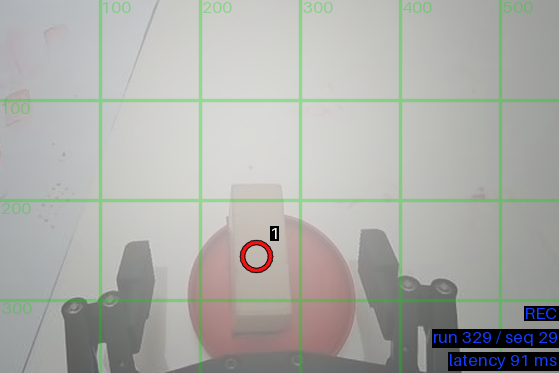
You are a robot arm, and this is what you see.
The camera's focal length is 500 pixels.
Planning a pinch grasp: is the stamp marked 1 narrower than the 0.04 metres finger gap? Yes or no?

yes

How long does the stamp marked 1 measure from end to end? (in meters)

I'd say 0.055 metres.

